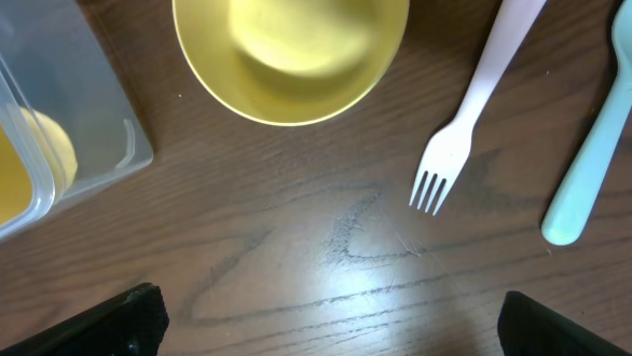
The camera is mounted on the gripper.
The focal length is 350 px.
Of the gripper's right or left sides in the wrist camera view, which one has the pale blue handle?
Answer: right
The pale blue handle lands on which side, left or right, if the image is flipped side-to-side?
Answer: left
